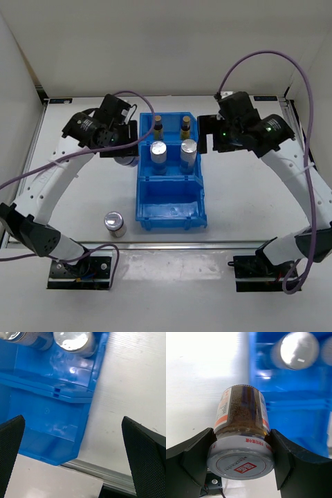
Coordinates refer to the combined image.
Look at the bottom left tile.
Query: Is the blue bin near (35,420) still farther away than 9 cm along the line the tool tip is pointing?
Result: Yep
Query: How far off are the gripper fingertips from the silver lids near (72,332) (centimetres)?
Result: 15.8
Query: so is the blue bin near (35,420) left of the tool tip or what
Result: Yep
